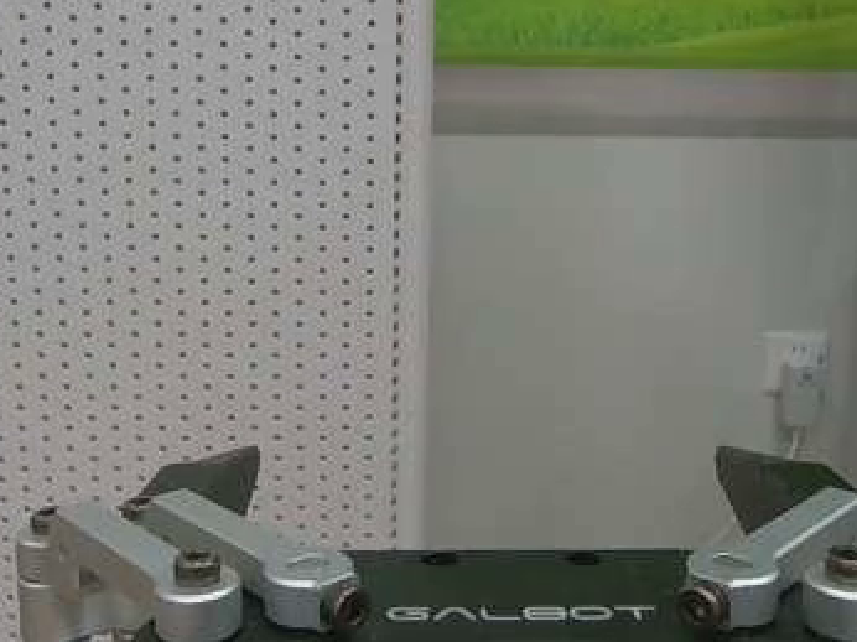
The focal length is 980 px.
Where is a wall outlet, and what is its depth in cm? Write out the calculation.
Location: (808, 350)
Opposite edges: (766, 361), (828, 361)
Apparent span = 828 - 766 = 62 px
Real span: about 8.3 cm
Depth = focal length * real span / apparent span = 980 * 8.3 / 62 = 131.2 cm
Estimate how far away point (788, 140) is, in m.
1.24
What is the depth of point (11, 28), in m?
0.66
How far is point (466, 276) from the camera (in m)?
1.25
